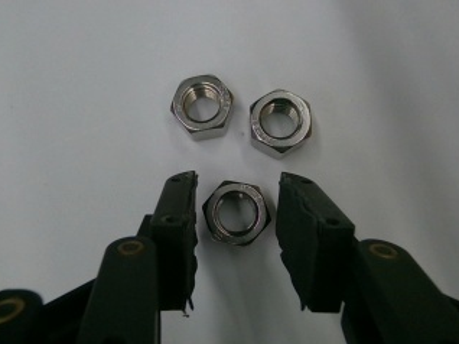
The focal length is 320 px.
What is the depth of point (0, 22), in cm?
14.1
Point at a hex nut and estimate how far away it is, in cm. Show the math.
Pixel: (233, 190)
Opposite edges: (212, 237), (260, 189)
Size in pixels = √((260 − 212)² + (237 − 189)²) = 68 px
Actual size ≈ 2.4 cm
Distance from the camera = focal length × actual size ÷ size in pixels = 320 × 2.4 ÷ 68 = 11.3 cm
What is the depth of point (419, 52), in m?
0.122
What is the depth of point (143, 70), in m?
0.131
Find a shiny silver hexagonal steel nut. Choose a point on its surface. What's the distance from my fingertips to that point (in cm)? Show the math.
Where the fingertips would meet: at (230, 191), depth ≈ 11.2 cm
Shiny silver hexagonal steel nut: at (198, 87), depth ≈ 11.8 cm
Forward = object depth − fingertip depth = 11.8 − 11.2 = 0.6 cm
Right of the fingertips ≈ -1.2 cm
Down from the fingertips ≈ -3.9 cm
Total distance = √(forward² + right² + down²) = √(0.6² + (-1.2)² + (-3.9)²) = 4.1 cm
